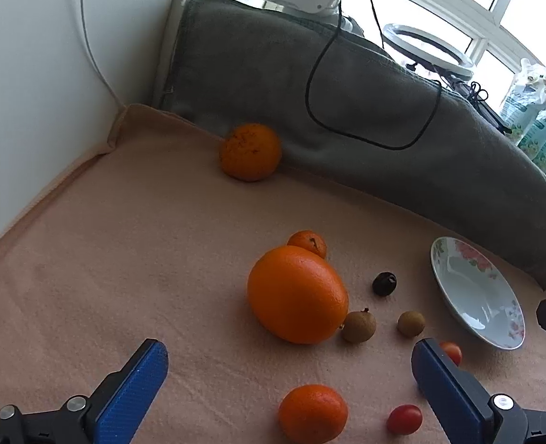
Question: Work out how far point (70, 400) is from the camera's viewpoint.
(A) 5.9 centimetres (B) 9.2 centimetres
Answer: A

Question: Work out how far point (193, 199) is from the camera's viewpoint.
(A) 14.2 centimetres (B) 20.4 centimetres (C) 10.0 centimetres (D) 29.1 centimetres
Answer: D

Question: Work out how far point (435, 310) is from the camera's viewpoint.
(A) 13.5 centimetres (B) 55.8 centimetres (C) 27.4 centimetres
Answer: C

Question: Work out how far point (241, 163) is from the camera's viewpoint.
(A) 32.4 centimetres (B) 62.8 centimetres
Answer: A

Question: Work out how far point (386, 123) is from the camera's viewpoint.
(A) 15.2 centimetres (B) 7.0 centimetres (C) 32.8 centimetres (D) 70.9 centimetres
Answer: C

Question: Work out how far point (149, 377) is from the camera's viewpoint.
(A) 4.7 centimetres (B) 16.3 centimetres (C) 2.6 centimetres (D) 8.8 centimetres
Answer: D

